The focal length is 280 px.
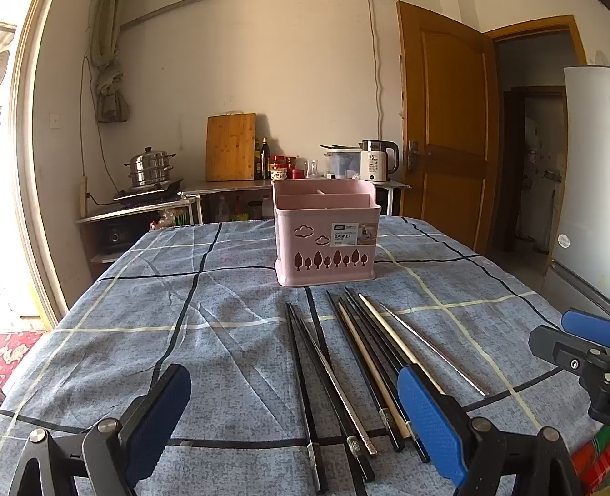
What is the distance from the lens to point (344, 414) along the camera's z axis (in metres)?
0.186

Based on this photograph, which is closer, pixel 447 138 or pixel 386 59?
pixel 447 138

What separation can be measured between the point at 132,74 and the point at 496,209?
8.973 ft

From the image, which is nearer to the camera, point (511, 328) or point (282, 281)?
point (511, 328)

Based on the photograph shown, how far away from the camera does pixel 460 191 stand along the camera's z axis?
1.606 metres

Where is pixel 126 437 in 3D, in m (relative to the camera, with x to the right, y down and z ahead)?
(-0.050, 0.050, 0.052)

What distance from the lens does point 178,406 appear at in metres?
0.085

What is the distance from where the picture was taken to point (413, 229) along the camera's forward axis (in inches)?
26.71

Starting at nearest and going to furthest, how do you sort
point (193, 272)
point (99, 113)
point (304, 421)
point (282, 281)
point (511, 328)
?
point (304, 421)
point (511, 328)
point (282, 281)
point (193, 272)
point (99, 113)

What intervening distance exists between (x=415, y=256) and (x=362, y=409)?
0.363 metres

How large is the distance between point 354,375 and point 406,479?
11.0cm

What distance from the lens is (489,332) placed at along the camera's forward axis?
0.278 meters

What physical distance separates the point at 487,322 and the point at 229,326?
0.323 m

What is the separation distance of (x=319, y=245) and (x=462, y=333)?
0.724 ft

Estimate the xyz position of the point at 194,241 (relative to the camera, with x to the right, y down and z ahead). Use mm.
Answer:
(-241, -19, 584)

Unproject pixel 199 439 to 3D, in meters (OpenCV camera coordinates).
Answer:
(-0.077, 0.137, 0.158)

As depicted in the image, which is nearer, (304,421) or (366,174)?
(304,421)

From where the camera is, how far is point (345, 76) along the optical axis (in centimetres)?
161.9

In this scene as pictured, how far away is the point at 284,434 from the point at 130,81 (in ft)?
6.986

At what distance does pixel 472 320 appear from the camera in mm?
302

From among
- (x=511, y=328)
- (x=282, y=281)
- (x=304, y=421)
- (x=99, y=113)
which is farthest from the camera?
(x=99, y=113)

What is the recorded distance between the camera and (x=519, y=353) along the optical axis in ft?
0.764

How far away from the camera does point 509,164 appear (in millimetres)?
2460
